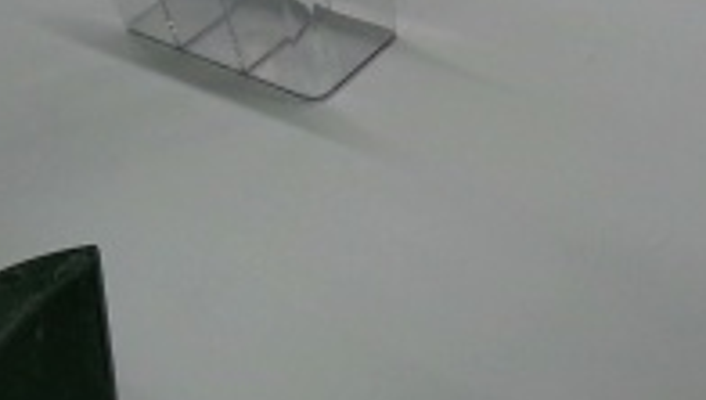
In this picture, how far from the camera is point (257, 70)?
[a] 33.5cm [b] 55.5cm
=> a
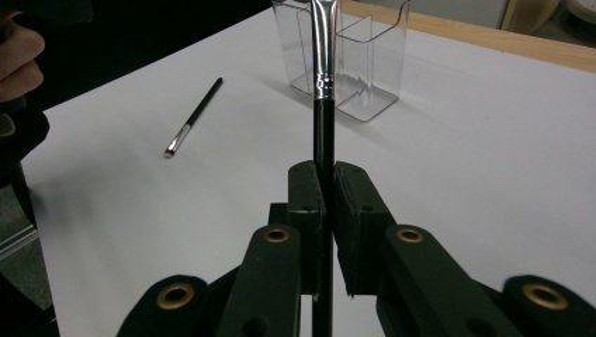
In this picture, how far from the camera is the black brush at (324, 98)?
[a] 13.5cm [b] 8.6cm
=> b
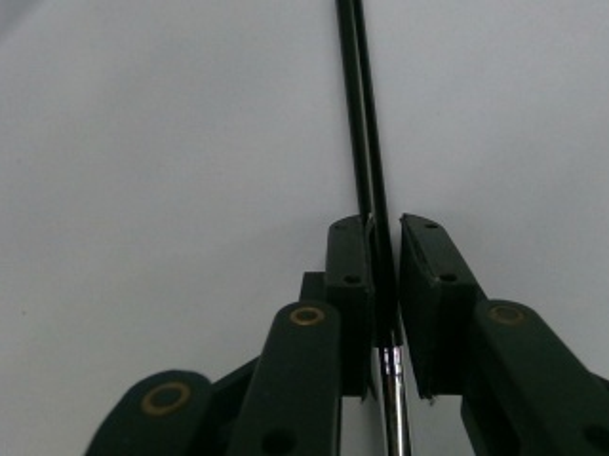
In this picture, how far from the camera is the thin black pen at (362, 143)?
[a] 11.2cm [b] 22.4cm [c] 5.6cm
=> a
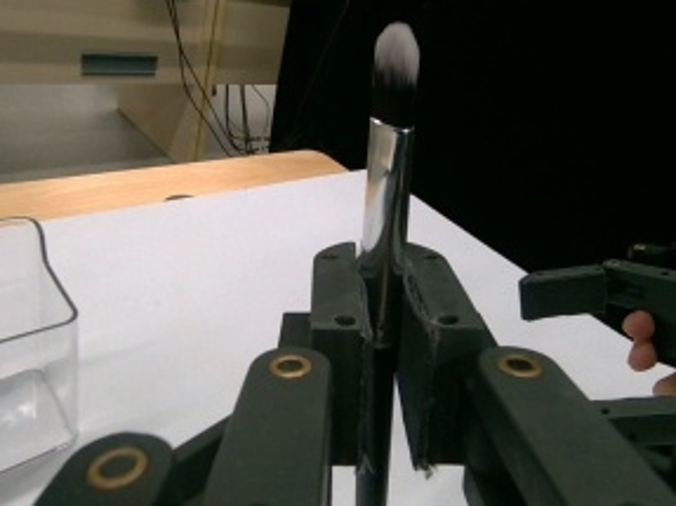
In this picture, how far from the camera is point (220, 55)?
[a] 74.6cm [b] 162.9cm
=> b
